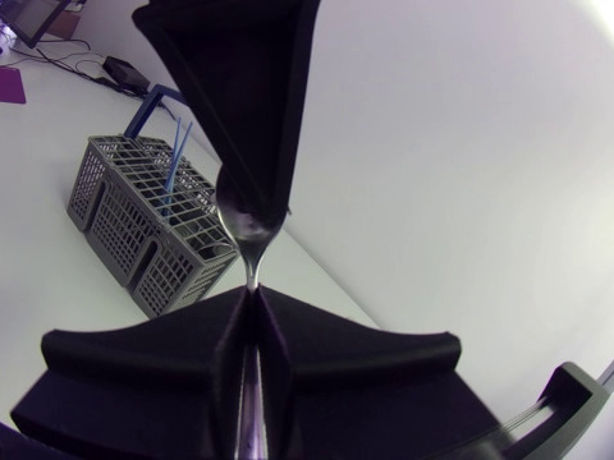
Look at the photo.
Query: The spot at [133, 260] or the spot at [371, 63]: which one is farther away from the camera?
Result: the spot at [371, 63]
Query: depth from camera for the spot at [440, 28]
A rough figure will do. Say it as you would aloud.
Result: fifty-seven centimetres
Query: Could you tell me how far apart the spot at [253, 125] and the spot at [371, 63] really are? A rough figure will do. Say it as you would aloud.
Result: seventy-three centimetres
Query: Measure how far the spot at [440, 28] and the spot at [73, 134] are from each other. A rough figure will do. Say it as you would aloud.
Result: ninety-one centimetres
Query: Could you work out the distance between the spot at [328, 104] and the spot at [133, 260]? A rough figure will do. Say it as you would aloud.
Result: sixty-two centimetres
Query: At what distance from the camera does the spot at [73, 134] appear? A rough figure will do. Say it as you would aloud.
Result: forty-two centimetres
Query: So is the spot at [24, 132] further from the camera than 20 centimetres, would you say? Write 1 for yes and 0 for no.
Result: 1
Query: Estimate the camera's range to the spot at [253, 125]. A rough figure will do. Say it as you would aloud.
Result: eight centimetres
